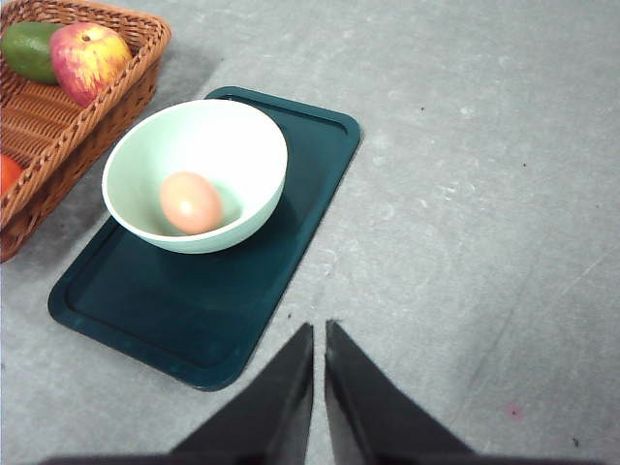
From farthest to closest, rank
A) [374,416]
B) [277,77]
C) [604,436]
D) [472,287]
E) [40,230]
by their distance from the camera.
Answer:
[277,77], [40,230], [472,287], [604,436], [374,416]

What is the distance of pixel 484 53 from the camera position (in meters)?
0.461

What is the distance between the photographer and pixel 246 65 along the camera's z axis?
0.476m

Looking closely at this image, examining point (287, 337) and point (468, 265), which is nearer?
point (287, 337)

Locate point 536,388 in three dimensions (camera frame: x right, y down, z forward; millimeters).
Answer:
(140, 101, 282)

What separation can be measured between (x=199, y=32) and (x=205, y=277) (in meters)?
0.325

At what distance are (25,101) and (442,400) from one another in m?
0.483

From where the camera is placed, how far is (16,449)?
28.0 centimetres

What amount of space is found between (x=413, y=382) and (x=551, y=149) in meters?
0.243

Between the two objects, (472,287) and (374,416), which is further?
(472,287)

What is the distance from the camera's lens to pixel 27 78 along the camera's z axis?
1.492ft

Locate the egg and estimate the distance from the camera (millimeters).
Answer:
(191, 201), 321 millimeters

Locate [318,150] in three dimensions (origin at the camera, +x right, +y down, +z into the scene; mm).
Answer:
(0, -74, 399)

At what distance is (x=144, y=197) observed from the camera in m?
0.340

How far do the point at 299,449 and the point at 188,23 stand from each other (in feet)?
1.787

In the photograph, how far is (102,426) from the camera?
28.5cm

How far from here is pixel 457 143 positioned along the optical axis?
397 millimetres

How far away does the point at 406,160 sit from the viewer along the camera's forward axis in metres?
0.390
